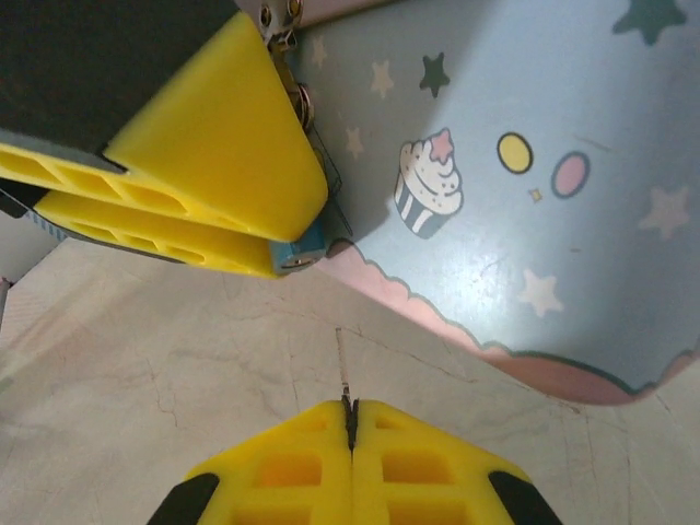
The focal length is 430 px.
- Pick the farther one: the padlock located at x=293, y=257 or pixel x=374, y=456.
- The padlock located at x=293, y=257
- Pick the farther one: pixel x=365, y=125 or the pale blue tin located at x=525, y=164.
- Pixel x=365, y=125
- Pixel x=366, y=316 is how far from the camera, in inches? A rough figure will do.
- About 8 in
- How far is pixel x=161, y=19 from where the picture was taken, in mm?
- About 71 mm
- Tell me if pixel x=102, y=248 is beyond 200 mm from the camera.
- Yes
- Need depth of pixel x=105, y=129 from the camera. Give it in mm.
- About 66 mm
